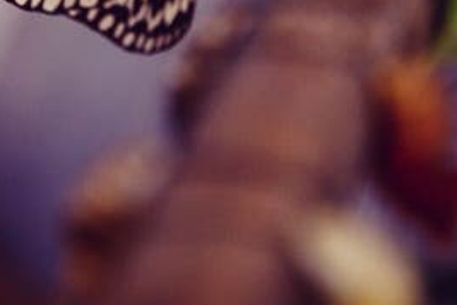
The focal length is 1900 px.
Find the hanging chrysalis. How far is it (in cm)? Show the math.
Pixel: (420, 148)
Edge pixels: (397, 60), (444, 244)
Apparent span = √((444 − 397)² + (244 − 60)²) = 190 px
True span ≈ 3.3 cm
Distance = focal length × true span ÷ apparent span = 1900 × 3.3 ÷ 190 = 33.0 cm
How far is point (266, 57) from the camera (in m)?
0.328
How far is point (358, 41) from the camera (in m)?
0.329
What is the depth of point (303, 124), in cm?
31.7
